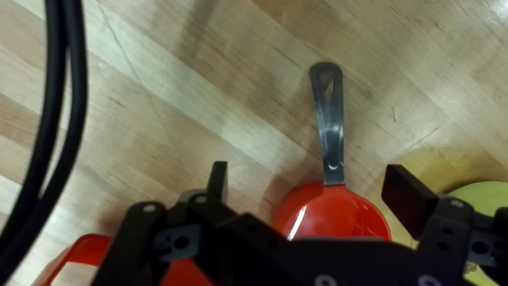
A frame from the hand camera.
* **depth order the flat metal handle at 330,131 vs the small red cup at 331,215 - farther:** small red cup
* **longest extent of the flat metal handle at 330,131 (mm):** 77
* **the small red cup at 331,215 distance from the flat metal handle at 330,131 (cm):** 6.9
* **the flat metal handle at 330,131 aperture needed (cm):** 1.6
